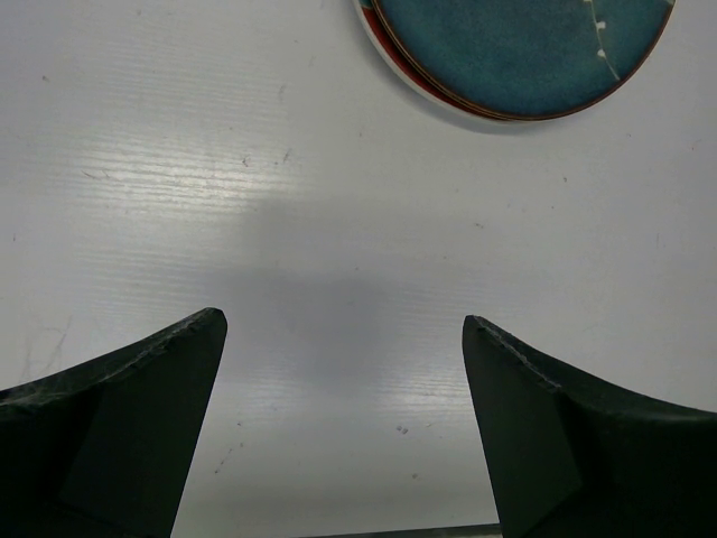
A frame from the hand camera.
Right now, the small plate at (x=509, y=58) is 22.1cm from the gripper tips.
